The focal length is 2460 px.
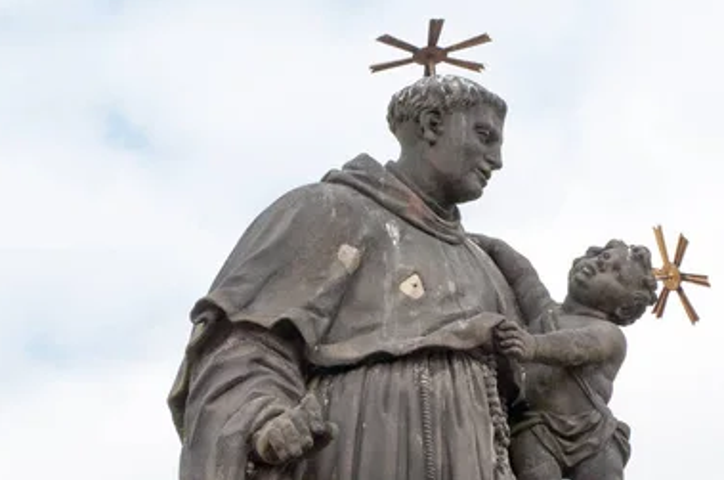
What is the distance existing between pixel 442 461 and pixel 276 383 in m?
0.77

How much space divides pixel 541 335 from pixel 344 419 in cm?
115

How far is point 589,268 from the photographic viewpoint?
37.2ft

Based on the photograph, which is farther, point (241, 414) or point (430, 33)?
point (430, 33)

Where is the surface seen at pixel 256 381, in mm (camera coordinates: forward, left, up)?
(10288, 439, -591)

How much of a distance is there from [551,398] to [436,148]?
4.09 feet

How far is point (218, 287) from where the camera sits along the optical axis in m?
10.6

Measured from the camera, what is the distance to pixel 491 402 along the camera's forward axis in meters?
10.7

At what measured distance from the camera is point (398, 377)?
1045 cm

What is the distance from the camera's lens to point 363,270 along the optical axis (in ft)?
35.4

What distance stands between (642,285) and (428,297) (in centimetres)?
116

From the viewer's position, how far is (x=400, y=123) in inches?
443

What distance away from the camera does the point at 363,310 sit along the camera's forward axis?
35.1ft

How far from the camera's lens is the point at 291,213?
10.9 meters

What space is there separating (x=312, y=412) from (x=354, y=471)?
0.43 meters

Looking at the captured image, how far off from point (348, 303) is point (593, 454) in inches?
52.6

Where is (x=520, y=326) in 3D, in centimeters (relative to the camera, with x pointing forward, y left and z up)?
(1114, -72, -39)

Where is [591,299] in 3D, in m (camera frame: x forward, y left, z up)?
(11.30, -1.05, -0.27)

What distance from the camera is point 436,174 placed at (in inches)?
438
